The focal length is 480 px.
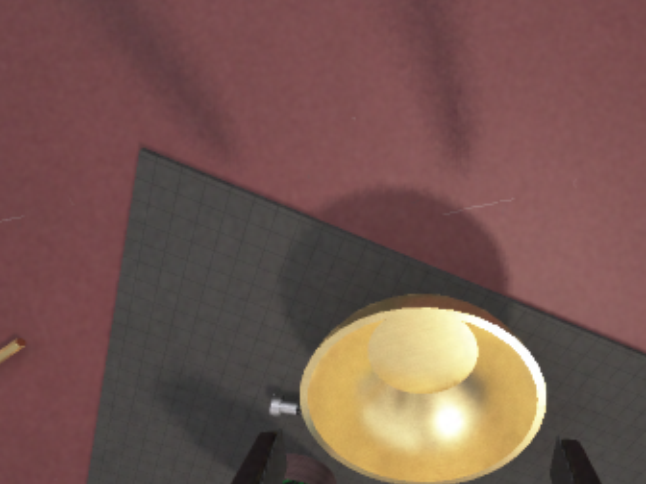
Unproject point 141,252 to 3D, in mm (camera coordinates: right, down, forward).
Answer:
(-68, 5, 207)

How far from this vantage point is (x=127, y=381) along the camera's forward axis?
0.24 metres

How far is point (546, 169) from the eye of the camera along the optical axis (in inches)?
6.31

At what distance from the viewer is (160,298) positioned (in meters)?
0.22

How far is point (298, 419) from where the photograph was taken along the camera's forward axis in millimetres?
235

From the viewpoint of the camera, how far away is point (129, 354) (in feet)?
0.77

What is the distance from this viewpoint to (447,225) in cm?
17.8

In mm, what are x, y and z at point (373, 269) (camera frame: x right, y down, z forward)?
(22, 12, 189)

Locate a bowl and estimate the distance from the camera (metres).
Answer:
(422, 392), 0.209 metres

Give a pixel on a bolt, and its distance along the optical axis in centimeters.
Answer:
(283, 406), 22.4 centimeters

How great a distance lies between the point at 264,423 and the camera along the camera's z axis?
9.48 inches

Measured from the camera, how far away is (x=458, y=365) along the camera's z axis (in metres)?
0.20
